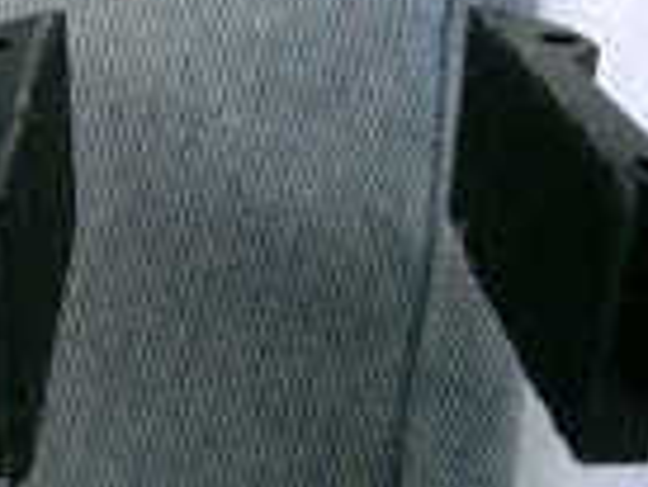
Based on this photo, what's the distance between the point at (607, 63) and the point at (16, 314)?
[A] 7 in
[B] 12 in
[C] 4 in
[D] 20 in
Answer: [C] 4 in
I'm trying to figure out if the point at (16, 314) or the point at (442, 82) is closer to the camera. Which?
[A] the point at (442, 82)
[B] the point at (16, 314)
Answer: [B] the point at (16, 314)
Let me check the distance from the point at (527, 234) to the point at (2, 427).
[A] 12 in
[B] 2 in
[C] 7 in
[D] 4 in
Answer: [B] 2 in
So how far away from us is the point at (527, 234) in this picture?
[A] 2 in
[B] 4 in
Answer: [B] 4 in
